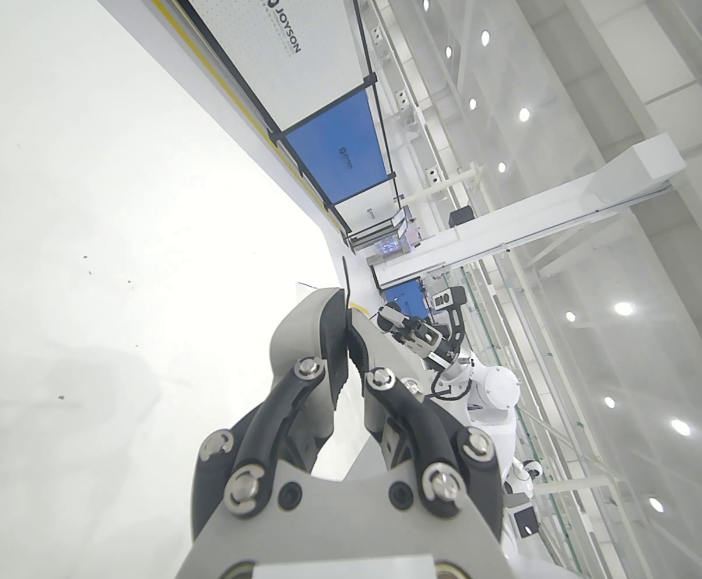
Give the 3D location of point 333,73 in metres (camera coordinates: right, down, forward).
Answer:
(-0.132, -1.616, 2.077)

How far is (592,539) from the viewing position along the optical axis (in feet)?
12.939

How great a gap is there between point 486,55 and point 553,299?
4170 mm

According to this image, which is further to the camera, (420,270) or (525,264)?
(525,264)

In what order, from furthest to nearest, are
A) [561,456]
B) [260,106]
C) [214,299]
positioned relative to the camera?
[561,456] > [260,106] > [214,299]

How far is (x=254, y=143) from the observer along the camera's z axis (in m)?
2.031

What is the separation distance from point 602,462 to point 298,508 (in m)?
6.553

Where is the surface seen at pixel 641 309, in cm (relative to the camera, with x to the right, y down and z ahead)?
(367.5, 25.0, 328.6)

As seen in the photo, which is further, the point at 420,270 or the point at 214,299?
the point at 420,270

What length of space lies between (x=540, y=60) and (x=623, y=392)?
4.738 meters

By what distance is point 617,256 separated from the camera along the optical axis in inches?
137.29

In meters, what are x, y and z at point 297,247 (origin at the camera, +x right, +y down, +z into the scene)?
(-0.115, -0.089, 0.568)

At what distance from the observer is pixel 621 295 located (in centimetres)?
351.7

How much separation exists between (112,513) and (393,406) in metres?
0.181

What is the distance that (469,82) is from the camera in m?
4.837

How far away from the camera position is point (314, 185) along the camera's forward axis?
306.3cm

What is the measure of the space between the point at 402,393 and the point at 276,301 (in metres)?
0.350

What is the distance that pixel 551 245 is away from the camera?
4.496m

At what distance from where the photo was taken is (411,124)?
526.5 cm

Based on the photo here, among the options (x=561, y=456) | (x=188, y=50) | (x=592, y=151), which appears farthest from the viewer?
(x=561, y=456)

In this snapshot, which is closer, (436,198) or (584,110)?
(584,110)

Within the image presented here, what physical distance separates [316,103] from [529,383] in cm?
593.7

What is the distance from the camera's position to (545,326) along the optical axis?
4.945 metres
